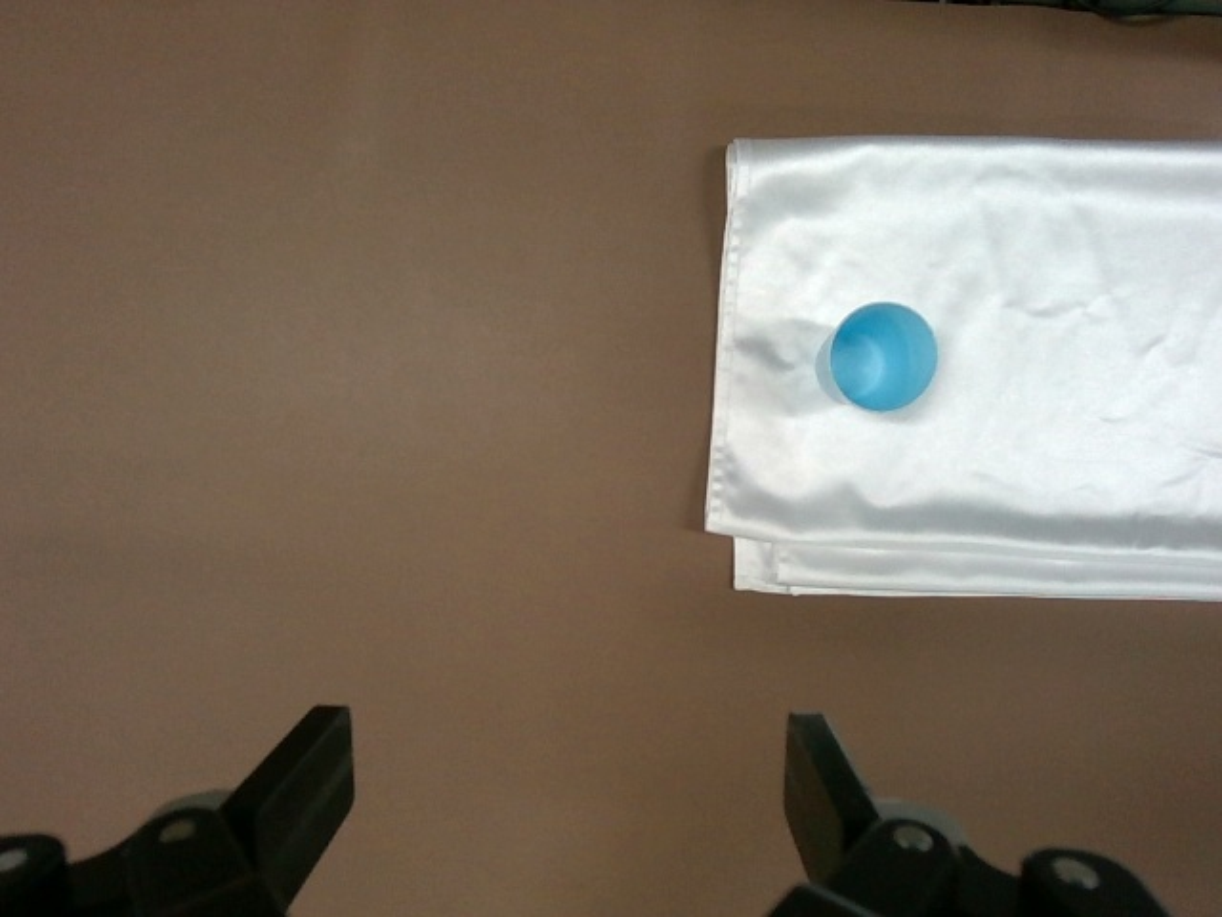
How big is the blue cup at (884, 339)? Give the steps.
Physical size: about 7.8 cm
Endpoints: (884, 302), (884, 409)
Size in pixels = 409 - 302 = 107 px
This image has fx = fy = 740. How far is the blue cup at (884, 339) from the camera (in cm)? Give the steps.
Depth = focal length * physical size / size in pixels = 740 * 7.8 / 107 = 53.9 cm
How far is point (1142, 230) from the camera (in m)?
0.575
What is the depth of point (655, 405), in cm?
60.0
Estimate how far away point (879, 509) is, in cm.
59.1
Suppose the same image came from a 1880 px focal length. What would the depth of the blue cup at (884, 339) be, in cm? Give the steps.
Depth = focal length * physical size / size in pixels = 1880 * 7.8 / 107 = 137.0 cm
